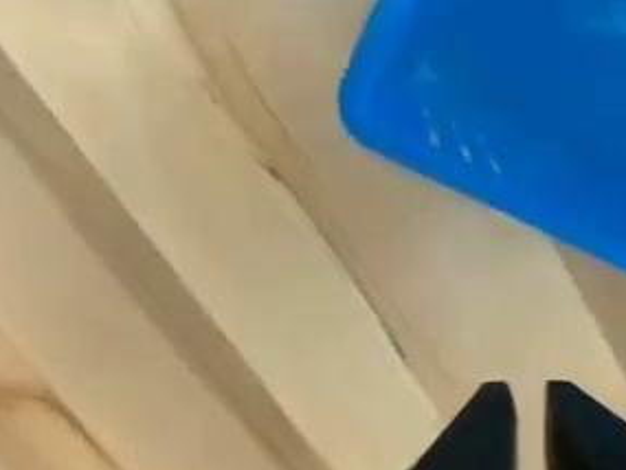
How far off is the spot at pixel [113, 146] from the spot at pixel [126, 457] (centimetres)?
About 8.6 centimetres
I want to know how far the plank-grained wooden desk at [38, 222] is from the camera. Use centimetres.
About 19.3 centimetres
Quick one: depth of the spot at pixel [56, 424] (centimetres)?
About 20.6 centimetres
